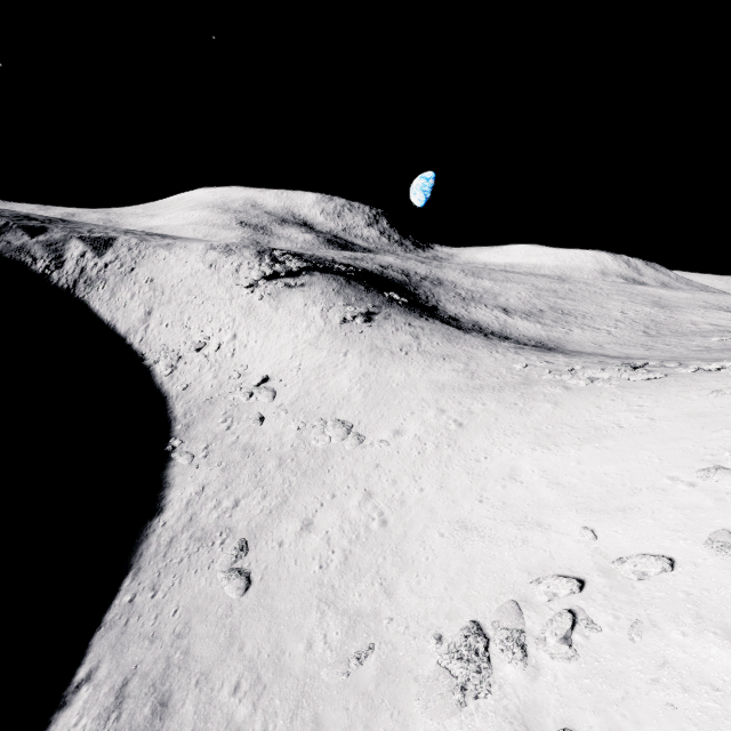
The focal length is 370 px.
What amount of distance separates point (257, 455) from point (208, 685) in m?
14.0

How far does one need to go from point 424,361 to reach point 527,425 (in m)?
13.5

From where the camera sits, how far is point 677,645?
7887mm

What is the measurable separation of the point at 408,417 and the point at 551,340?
96.6 ft

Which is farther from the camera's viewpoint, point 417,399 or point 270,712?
point 417,399

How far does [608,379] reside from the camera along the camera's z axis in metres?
21.9

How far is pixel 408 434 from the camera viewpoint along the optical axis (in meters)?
22.8

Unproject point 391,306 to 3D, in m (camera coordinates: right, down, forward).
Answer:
(3.19, -7.31, 45.41)

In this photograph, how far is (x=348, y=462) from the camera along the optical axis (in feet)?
71.1

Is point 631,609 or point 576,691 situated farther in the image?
point 631,609

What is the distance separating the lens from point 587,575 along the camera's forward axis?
10.5 m

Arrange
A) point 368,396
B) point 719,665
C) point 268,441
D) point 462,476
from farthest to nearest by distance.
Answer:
point 368,396 > point 268,441 > point 462,476 > point 719,665

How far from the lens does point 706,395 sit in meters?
16.2

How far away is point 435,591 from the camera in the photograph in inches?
472

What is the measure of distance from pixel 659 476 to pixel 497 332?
34.7m

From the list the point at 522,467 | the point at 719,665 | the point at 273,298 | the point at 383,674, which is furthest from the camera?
the point at 273,298

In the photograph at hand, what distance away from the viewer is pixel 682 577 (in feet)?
30.2

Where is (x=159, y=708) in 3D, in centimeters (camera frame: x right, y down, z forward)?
(-597, 994, 1059)

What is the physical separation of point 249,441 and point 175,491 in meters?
5.60

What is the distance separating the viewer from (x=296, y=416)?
28.0 m

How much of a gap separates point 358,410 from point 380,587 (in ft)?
48.1

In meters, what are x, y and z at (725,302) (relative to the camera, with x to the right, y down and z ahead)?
(63.90, -11.24, 64.81)

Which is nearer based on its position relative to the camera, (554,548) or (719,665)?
(719,665)
